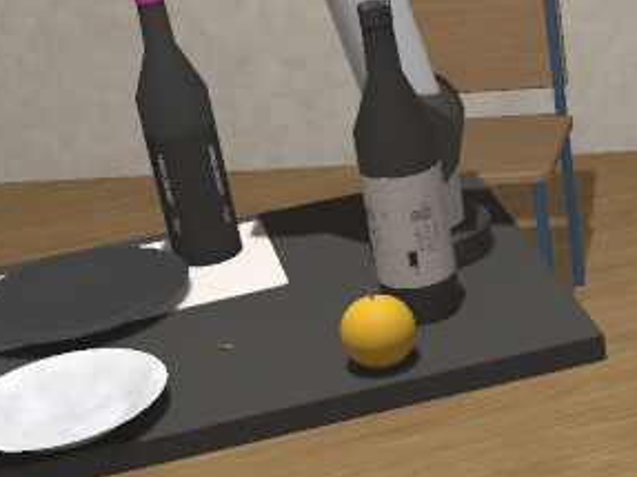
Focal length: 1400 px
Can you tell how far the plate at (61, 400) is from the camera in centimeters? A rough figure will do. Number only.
132
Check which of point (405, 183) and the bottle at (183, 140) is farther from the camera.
bottle at (183, 140)
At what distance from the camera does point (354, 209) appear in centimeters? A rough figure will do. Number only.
166
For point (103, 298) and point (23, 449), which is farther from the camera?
point (103, 298)
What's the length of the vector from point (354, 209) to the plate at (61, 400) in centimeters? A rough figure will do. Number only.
48
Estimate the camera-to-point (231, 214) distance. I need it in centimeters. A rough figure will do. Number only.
158
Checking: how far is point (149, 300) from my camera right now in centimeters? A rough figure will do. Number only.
148
